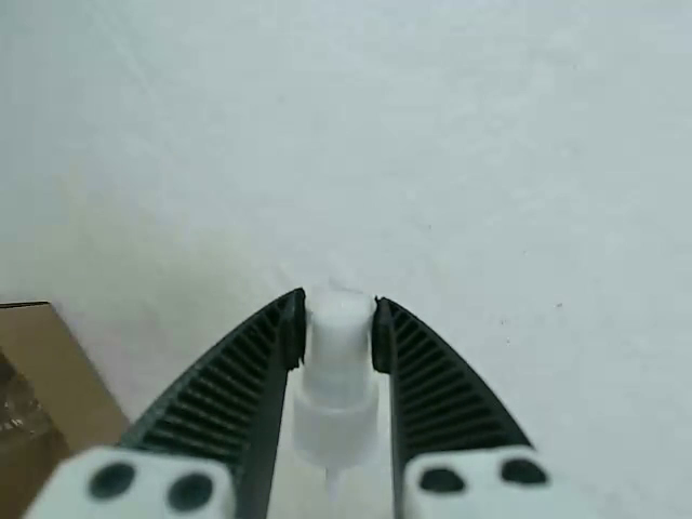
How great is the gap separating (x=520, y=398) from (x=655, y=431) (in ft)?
0.225

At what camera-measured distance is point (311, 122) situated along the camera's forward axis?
0.274 meters

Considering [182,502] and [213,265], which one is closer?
[182,502]

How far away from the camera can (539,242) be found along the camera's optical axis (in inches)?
10.23

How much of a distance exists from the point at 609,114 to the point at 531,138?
1.67 inches

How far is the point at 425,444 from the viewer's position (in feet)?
0.294

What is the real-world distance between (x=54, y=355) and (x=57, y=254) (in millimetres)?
59

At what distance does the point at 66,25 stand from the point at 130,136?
8.0cm

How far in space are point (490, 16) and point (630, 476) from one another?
253mm

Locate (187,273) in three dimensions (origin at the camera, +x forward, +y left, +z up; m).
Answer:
(0.275, 0.095, -0.007)

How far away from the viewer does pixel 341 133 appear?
0.273 metres

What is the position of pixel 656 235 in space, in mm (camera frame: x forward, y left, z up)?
(255, -157, 13)

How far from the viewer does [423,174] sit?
26.7cm

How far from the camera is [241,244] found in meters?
0.273

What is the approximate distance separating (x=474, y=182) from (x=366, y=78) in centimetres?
8.4

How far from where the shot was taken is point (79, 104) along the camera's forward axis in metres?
0.285

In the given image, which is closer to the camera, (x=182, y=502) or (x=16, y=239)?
(x=182, y=502)

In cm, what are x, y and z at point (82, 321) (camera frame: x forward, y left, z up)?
(27.6, 15.4, -3.5)

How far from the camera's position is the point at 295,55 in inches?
10.90

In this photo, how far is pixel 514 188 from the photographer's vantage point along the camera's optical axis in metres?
0.263
